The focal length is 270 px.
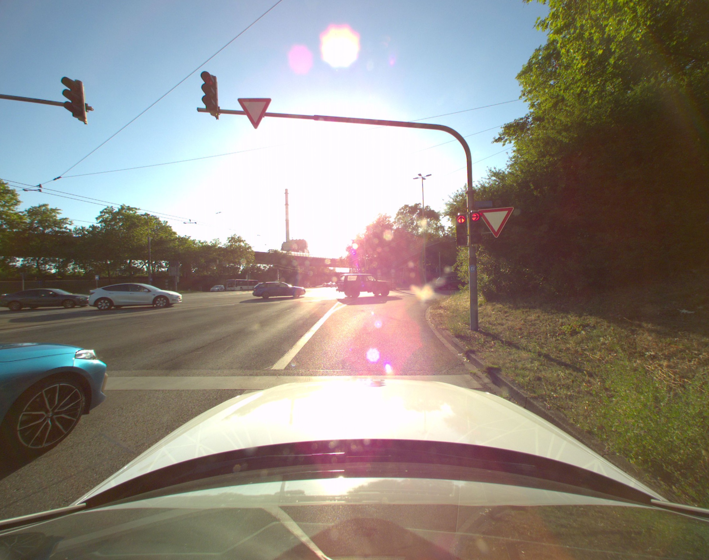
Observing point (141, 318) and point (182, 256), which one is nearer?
point (141, 318)

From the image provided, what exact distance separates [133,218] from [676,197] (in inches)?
2891

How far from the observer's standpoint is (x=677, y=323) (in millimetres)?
4278

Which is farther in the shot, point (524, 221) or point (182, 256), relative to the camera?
point (182, 256)

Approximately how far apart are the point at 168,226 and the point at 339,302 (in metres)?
72.1

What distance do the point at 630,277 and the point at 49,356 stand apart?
385 inches

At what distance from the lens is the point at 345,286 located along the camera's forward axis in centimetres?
2161

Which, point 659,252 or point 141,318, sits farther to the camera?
point 141,318

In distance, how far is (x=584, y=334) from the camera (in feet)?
16.8

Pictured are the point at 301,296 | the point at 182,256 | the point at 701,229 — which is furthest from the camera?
the point at 182,256

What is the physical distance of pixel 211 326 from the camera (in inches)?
361

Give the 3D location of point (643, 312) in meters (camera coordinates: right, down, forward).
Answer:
(5.30, 0.63, 4.95)

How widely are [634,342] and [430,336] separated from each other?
3.81 meters

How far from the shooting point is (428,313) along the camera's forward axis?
1137cm

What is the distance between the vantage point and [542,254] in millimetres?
7884

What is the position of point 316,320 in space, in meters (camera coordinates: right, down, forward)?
(-1.65, 1.57, 10.10)

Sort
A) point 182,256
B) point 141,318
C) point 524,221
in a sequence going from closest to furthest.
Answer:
point 524,221
point 141,318
point 182,256

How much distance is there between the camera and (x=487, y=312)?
28.8ft

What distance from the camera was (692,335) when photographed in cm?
388

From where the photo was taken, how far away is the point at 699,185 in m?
6.04

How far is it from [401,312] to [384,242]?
2580 inches

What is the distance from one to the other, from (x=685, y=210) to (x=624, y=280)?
1.88m

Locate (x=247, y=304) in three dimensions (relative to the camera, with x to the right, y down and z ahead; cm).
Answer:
(-750, 172, 1780)
